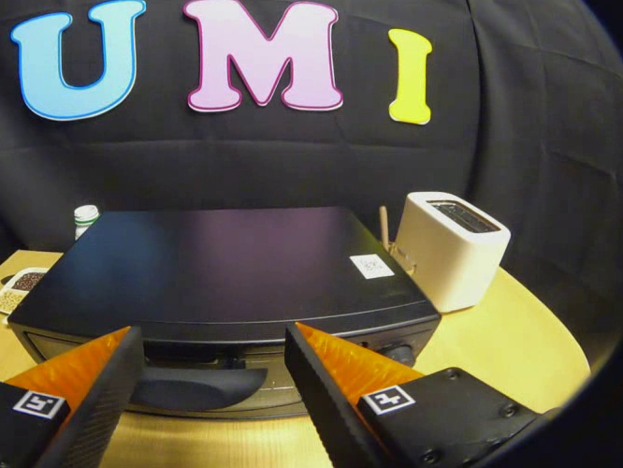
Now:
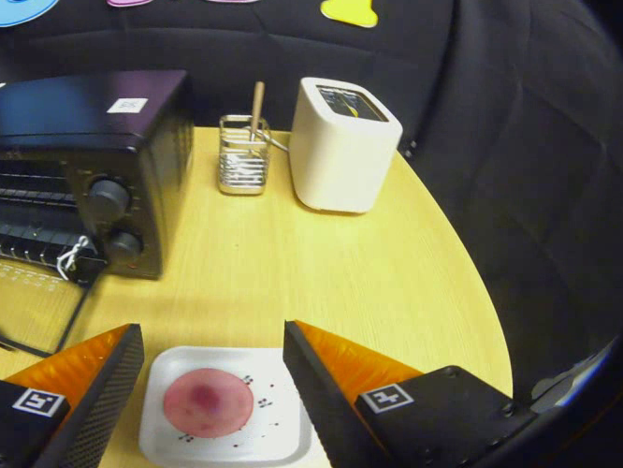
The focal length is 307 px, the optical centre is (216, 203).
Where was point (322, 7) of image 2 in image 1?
[390, 110]
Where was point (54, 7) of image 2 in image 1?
[122, 104]
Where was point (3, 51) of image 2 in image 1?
[54, 153]
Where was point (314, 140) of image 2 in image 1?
[452, 257]
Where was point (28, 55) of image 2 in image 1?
[85, 162]
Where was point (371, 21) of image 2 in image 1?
[426, 117]
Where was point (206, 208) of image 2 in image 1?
hidden
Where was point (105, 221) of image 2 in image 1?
hidden
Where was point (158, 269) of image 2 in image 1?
hidden
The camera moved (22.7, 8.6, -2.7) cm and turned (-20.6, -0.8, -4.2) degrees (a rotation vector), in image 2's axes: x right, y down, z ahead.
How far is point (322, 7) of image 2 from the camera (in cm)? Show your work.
In image 1: (390, 110)
Lens distortion: too large to triangulate
Estimated depth ≈ 56.5 cm
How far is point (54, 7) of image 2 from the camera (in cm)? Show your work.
In image 1: (122, 104)
Lens distortion: too large to triangulate
Estimated depth ≈ 52.4 cm
